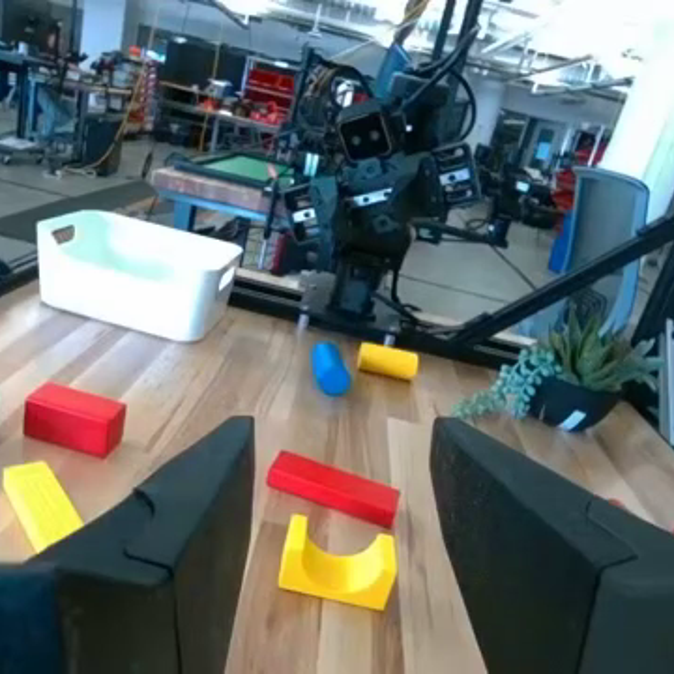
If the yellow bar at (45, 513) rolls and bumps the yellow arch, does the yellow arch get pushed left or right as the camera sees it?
Right
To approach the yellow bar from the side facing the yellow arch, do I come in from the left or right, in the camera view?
Right
